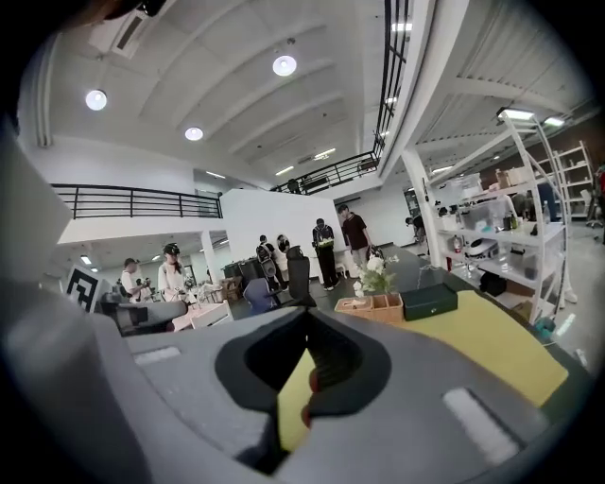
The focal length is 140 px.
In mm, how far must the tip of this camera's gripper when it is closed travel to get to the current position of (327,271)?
3224

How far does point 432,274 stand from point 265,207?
173.31 inches

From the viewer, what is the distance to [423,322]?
17.51 inches

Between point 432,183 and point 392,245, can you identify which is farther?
point 392,245

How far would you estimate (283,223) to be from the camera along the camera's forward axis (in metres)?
4.035

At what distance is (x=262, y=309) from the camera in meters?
1.790

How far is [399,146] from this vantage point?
2257 mm

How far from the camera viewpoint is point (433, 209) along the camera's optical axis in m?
2.052

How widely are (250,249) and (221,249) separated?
3588 mm

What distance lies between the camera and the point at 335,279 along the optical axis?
10.614ft

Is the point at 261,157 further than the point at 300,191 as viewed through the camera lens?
Yes

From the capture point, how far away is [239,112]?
3779mm

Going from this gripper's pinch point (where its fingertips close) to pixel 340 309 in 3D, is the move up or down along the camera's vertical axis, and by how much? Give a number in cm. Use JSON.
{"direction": "down", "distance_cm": 29.2}

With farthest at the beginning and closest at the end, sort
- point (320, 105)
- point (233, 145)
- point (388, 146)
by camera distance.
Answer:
point (233, 145) > point (320, 105) > point (388, 146)

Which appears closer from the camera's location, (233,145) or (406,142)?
(406,142)

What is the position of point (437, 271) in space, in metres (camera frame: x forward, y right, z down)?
(2.000, 2.347, 0.615)

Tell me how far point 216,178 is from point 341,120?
661.6cm

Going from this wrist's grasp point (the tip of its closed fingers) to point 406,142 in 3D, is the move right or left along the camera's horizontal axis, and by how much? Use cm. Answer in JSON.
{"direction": "right", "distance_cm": 176.3}

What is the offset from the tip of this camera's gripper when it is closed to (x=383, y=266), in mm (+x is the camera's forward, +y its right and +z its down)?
(456, 336, 69)

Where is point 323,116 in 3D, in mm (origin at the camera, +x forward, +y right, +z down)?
(4930, 729, -5079)

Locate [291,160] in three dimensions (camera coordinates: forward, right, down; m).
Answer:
(7.649, -0.852, -4.476)

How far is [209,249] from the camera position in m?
4.142

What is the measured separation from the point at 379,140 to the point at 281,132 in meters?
4.099

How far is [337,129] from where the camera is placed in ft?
19.236

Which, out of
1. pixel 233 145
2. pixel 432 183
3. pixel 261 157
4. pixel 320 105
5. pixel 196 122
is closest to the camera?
pixel 432 183

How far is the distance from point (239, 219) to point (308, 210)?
2.424 m

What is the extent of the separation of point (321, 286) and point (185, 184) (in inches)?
217.03
